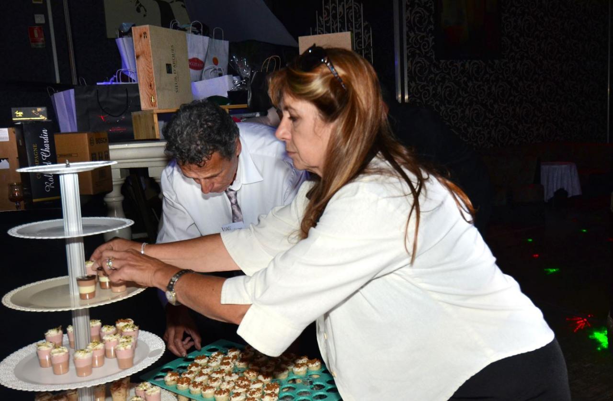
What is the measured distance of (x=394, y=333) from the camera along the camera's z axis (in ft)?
3.86

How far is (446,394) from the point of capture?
121cm

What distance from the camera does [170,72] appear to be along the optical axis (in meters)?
2.87

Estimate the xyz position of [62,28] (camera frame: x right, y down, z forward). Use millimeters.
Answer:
(-1905, -1342, 4570)

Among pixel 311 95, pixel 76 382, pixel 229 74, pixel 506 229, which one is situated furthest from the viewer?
pixel 506 229

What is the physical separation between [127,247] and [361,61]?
0.78m

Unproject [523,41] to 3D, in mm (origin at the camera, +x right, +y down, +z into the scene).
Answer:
(3185, -2328, 8602)

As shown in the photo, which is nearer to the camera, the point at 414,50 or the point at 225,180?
the point at 225,180

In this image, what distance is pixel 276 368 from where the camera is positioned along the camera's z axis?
6.40 ft

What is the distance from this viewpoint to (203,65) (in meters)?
3.66

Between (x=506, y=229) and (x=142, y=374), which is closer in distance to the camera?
(x=142, y=374)

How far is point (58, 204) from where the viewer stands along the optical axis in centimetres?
255

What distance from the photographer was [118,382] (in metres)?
1.74

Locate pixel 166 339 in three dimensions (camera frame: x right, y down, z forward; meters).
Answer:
(-0.53, 0.52, 2.21)

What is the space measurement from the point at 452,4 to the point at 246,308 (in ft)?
23.9

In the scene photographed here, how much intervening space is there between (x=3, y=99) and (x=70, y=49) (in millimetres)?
819

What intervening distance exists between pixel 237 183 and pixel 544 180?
673cm

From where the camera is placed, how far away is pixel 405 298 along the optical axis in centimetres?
116

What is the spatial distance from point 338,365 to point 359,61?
64 cm

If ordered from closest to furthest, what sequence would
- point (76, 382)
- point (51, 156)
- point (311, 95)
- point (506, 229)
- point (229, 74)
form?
1. point (311, 95)
2. point (76, 382)
3. point (51, 156)
4. point (229, 74)
5. point (506, 229)

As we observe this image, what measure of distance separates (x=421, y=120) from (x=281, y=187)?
617 millimetres

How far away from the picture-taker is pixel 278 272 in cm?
112

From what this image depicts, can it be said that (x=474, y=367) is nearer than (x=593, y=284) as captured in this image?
Yes
